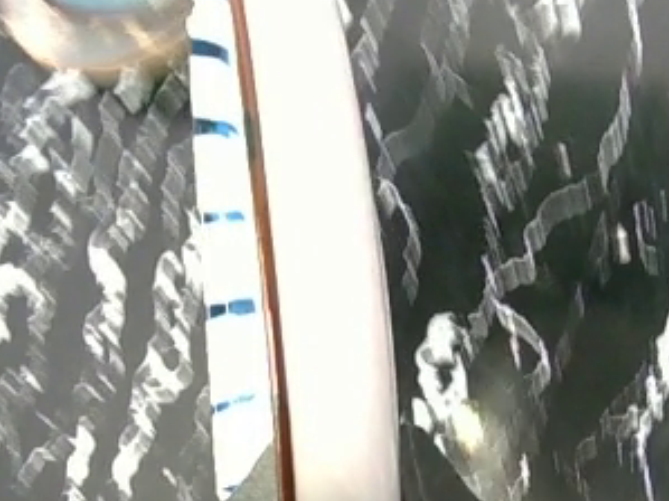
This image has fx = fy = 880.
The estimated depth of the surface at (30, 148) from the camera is 22 inches.
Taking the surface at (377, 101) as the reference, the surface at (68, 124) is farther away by 4 inches.
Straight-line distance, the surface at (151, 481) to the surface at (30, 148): 9 inches.
